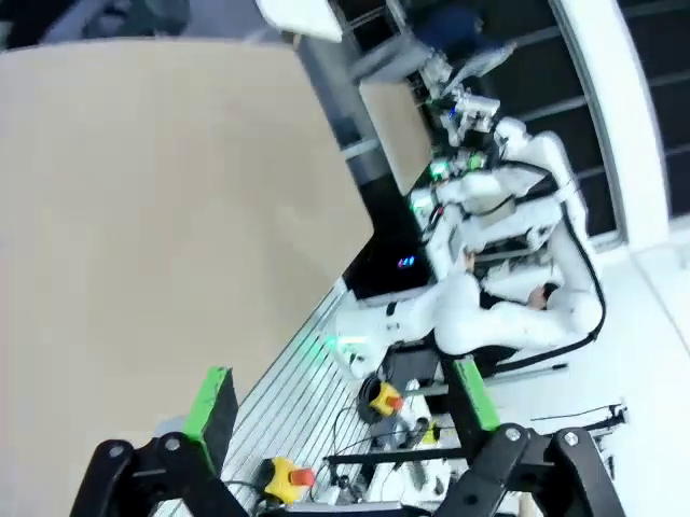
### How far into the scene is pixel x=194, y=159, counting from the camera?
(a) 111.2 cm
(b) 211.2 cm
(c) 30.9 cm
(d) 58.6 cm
d

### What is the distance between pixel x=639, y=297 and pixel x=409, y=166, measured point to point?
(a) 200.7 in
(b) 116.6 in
b

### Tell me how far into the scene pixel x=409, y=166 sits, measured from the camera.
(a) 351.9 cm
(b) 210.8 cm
b

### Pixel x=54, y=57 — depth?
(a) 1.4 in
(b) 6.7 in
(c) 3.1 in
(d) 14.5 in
d

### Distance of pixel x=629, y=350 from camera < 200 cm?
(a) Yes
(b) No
b

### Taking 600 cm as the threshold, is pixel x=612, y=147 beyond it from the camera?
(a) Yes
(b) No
b

